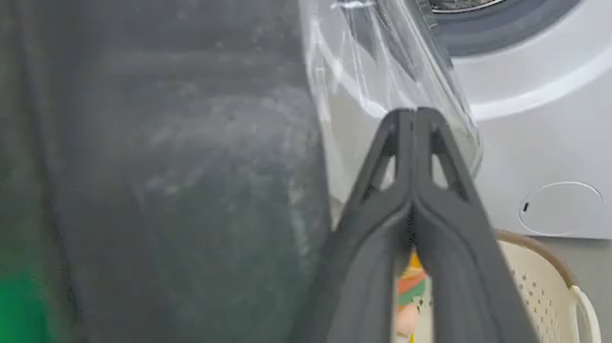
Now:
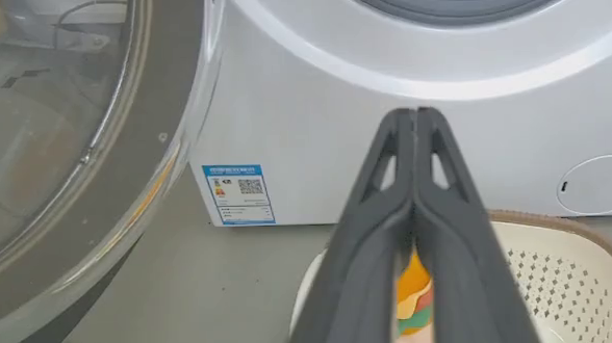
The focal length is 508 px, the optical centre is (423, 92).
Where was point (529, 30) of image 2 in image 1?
[500, 65]
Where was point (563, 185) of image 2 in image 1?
[525, 206]
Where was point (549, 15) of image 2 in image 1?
[518, 53]
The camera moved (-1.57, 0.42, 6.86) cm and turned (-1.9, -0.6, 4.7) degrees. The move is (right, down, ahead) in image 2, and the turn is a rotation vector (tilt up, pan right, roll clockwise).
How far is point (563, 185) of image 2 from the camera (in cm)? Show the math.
Match in image 1: (525, 206)
Lens distortion: small
Corrected for the turn = (525, 206) rotated by (1.9, 0.6, -4.7) degrees = (538, 180)
Shift in x = 538 - 563 = -25 px
Pixels from centre = 538 - 423 = 115 px
Depth = (focal length · move right - pixels from centre · move ahead) / shift = (508 · (-1.57) - 115 · 6.86) / (-25) = (-797.56 - 788.9) / (-25) = -1586.46 / (-25) = 63.5 cm
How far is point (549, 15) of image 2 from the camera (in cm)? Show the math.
Match in image 1: (518, 53)
Lens distortion: small
Corrected for the turn = (518, 53) rotated by (1.9, 0.6, -4.7) degrees = (520, 28)
Shift in x = 520 - 549 = -29 px
Pixels from centre = 520 - 423 = 97 px
Depth = (focal length · move right - pixels from centre · move ahead) / shift = (508 · (-1.57) - 97 · 6.86) / (-29) = (-797.56 - 665.42) / (-29) = -1462.98 / (-29) = 50.4 cm
